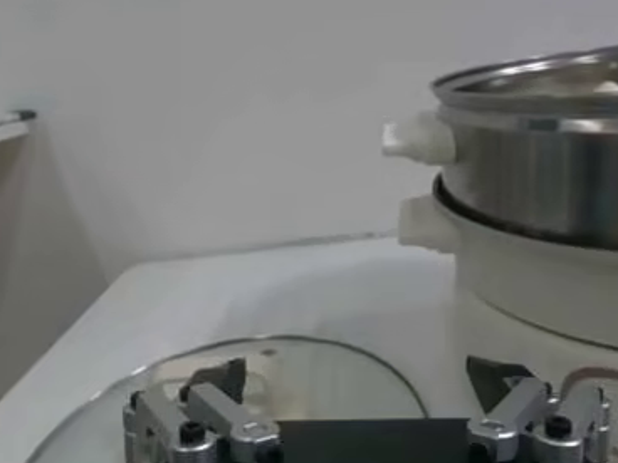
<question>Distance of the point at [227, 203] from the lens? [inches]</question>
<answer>29.1</answer>
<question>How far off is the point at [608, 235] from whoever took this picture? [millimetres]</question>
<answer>254</answer>
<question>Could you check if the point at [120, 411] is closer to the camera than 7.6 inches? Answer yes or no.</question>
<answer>No.</answer>
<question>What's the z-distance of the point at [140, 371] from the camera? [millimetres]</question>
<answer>496</answer>
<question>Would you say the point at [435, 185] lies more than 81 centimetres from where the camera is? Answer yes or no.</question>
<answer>No.</answer>
